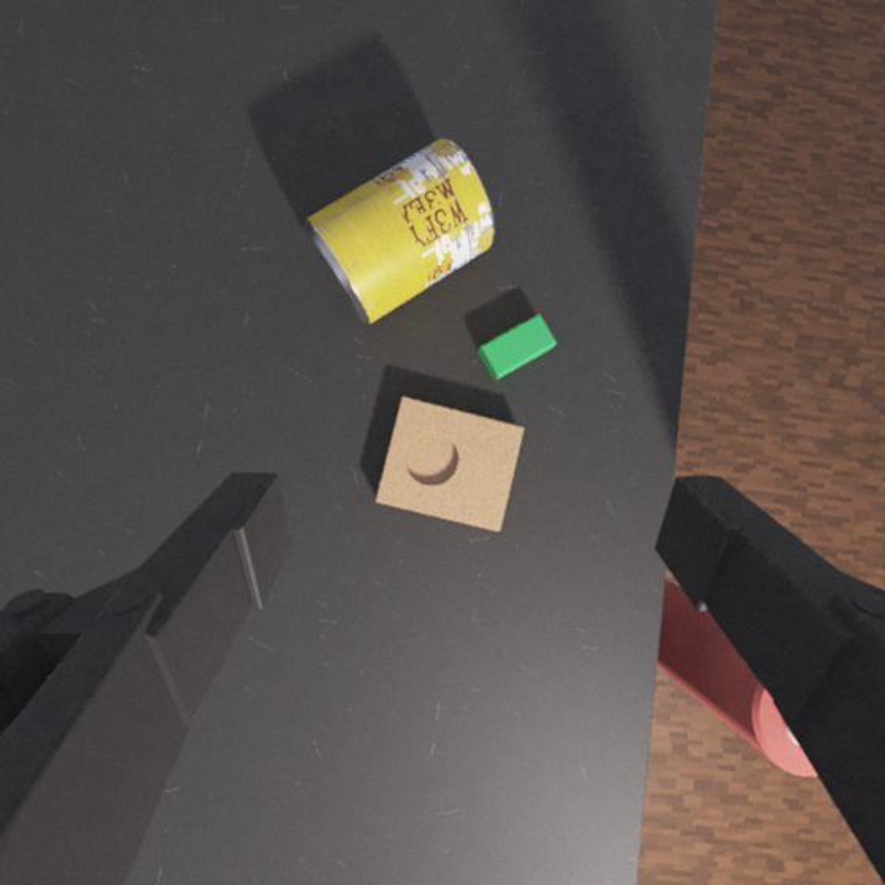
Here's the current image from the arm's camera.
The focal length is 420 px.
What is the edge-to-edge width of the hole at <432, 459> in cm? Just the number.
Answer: 3.9
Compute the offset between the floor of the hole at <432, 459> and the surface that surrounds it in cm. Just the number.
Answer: 0.5
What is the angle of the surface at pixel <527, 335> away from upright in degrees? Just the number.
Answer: 90
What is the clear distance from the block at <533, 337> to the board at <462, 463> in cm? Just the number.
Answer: 3.2
